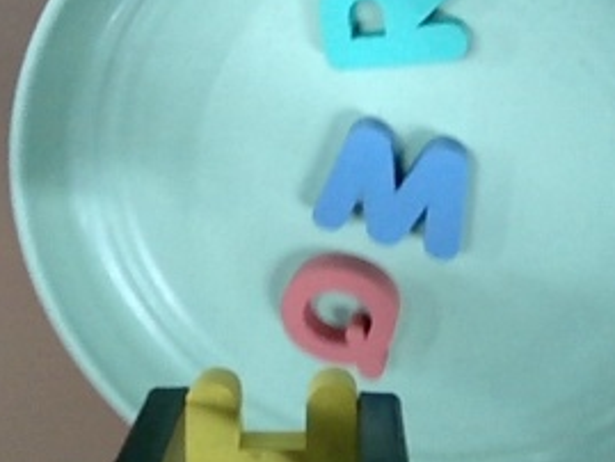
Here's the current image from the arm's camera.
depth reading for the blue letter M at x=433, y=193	223mm
